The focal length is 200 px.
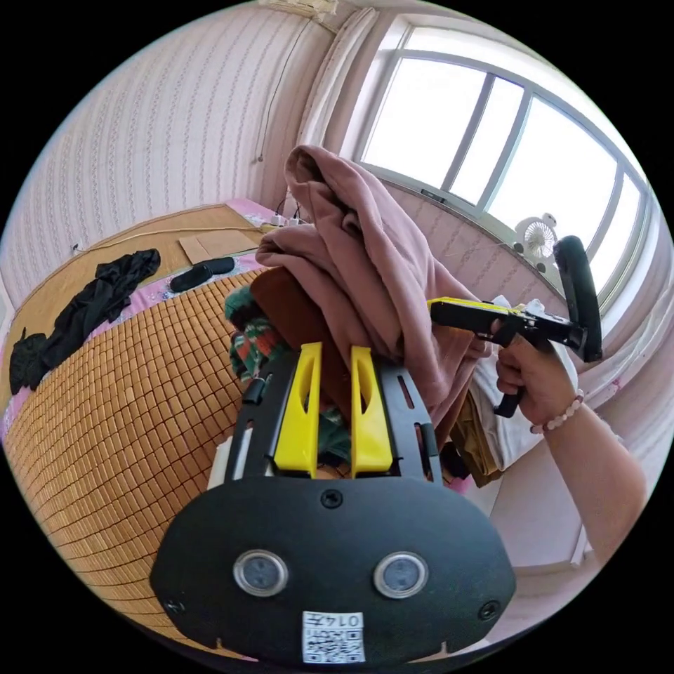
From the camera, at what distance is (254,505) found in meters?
0.042

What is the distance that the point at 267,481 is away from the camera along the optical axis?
0.049 m

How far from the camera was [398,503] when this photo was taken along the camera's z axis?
1.73 inches

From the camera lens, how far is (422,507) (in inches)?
1.66

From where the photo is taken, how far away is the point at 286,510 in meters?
0.042

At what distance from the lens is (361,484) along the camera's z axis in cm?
5.0

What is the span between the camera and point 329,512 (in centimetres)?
4.2

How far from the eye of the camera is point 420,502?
0.143ft
